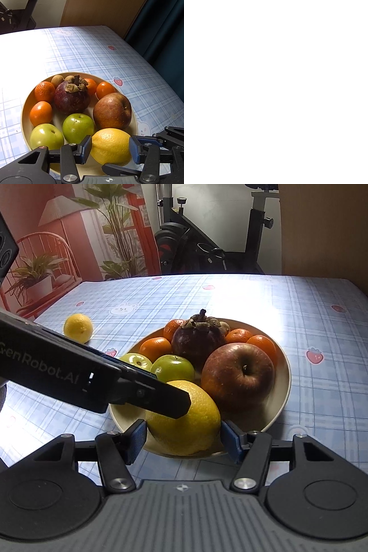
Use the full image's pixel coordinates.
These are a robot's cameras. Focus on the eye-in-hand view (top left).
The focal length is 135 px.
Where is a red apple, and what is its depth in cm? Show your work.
Pixel: (112, 110)
Edges: (93, 110), (132, 111)
Span in the image = √((132 − 93)² + (111 − 110)²) = 39 px
True span ≈ 6.0 cm
Distance = focal length × true span / span in the image = 135 × 6.0 / 39 = 20.8 cm
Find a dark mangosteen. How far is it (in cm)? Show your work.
Pixel: (71, 96)
Edges: (68, 80), (75, 113)
Span in the image = √((75 − 68)² + (113 − 80)²) = 34 px
True span ≈ 4.9 cm
Distance = focal length × true span / span in the image = 135 × 4.9 / 34 = 19.5 cm
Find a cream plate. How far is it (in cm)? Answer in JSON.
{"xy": [24, 108], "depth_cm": 16.3}
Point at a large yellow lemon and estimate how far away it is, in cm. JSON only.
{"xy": [110, 147], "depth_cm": 14.3}
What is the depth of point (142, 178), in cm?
6.1
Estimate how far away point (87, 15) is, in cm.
46.8
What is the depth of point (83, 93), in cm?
19.0
